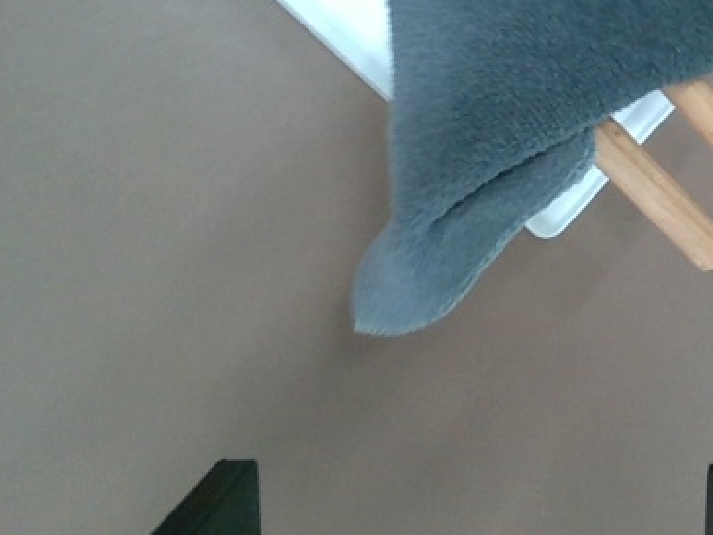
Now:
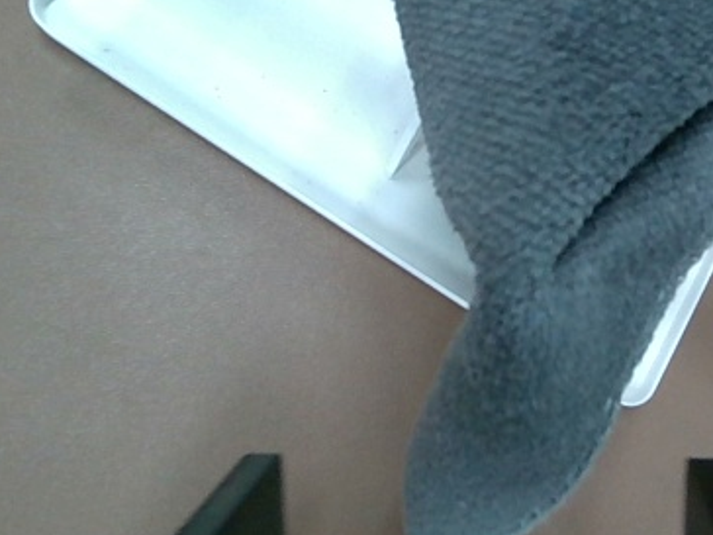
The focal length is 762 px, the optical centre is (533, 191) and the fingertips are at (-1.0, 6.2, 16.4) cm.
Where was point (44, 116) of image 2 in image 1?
out of view
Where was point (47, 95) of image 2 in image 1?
out of view
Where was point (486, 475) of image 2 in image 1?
[390, 303]
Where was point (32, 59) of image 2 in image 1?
out of view
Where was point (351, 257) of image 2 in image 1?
[359, 92]
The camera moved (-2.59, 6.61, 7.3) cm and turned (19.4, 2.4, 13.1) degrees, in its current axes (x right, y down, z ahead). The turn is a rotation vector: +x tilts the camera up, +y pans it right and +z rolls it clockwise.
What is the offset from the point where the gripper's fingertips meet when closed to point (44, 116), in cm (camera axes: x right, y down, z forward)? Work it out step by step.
Same point in image 1: out of view, so can't triangulate
Depth: about 23.0 cm
Right of the camera = (x - centre x) * depth / focal length = (44 - 533) * 23.0 / 762 = -14.8 cm
Down from the camera = (y - centre y) * depth / focal length = (116 - 191) * 23.0 / 762 = -2.3 cm
From the fingertips = (right, down, depth) - fingertips = (-14.8, -2.3, 23.0) - (-1.0, 6.2, 16.4) = (-13.8, -8.5, 6.6) cm
Between the fingers? no
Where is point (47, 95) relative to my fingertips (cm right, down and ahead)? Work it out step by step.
Same point in image 1: out of view, so can't triangulate
Depth: about 23.2 cm
Right of the camera: about -15.0 cm
Down from the camera: about -3.0 cm
From the fingertips = (right, down, depth) - fingertips = (-15.0, -3.0, 23.2) - (-1.0, 6.2, 16.4) = (-14.0, -9.2, 6.8) cm
Between the fingers? no
